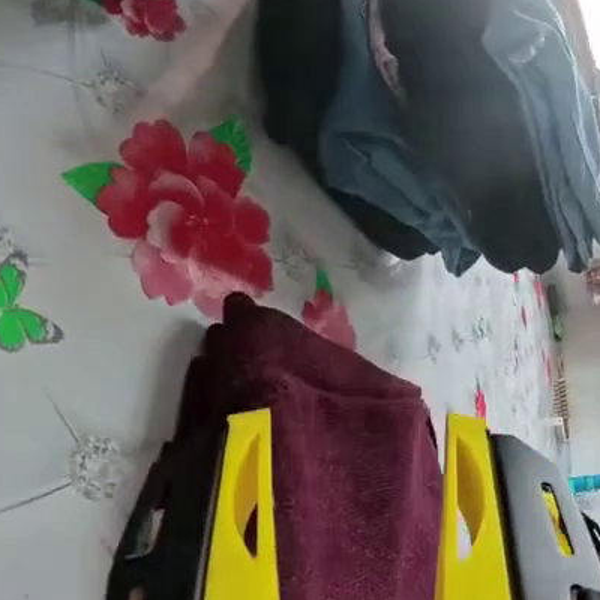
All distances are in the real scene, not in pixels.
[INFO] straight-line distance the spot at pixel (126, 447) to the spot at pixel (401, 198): 0.291 metres
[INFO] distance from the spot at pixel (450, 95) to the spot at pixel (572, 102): 0.087 metres
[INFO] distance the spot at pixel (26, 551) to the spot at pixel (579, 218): 0.479 metres
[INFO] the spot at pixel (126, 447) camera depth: 0.196 metres
